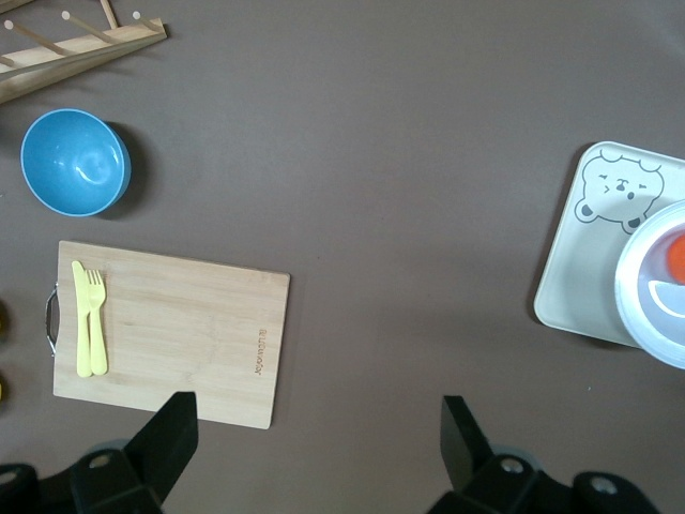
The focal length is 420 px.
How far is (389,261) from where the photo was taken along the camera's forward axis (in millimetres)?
592

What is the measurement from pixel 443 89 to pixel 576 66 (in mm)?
178

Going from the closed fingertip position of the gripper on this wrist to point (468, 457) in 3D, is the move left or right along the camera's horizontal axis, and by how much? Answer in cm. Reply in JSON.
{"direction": "right", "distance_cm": 4.5}

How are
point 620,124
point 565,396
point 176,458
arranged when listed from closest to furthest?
point 176,458, point 620,124, point 565,396

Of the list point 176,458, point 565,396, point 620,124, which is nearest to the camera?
point 176,458

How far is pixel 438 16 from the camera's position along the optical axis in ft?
1.774

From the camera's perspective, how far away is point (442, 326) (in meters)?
0.605

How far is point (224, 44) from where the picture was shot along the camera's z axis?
0.550 metres

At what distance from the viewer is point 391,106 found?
0.559 metres

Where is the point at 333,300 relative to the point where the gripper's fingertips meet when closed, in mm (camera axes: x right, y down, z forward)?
(-8, -6, 437)

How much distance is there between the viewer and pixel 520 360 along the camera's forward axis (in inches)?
24.02

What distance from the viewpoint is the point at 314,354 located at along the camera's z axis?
2.015ft

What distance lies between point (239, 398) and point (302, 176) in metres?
0.340

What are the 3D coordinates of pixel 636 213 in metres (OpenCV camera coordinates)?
(0.405, -0.067, 0.573)

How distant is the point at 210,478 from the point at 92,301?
326mm

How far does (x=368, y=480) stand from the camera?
64.5 cm

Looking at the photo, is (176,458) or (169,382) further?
(169,382)

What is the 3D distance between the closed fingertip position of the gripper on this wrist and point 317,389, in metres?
0.477

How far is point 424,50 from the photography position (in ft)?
1.796

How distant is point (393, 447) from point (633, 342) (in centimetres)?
38.5

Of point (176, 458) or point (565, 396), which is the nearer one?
point (176, 458)

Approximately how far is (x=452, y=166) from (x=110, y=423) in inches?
25.20

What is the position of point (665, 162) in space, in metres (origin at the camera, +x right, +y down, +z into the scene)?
(0.437, -0.136, 0.562)

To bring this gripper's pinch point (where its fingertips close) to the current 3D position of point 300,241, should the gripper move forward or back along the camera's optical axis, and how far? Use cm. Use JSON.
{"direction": "forward", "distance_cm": 42.5}

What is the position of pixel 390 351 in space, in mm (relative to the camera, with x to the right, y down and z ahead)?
(65, 133, 612)

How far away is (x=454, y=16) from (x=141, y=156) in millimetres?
463
